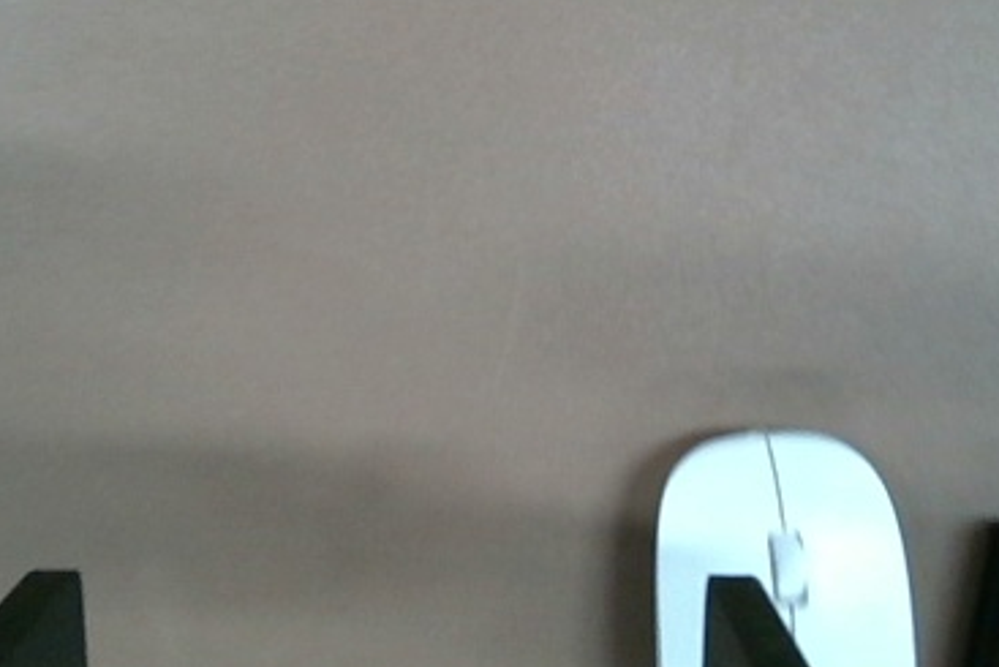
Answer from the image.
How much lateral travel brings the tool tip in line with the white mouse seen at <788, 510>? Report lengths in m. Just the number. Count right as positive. 0.080
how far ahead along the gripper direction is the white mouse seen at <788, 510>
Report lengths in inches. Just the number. 2.3
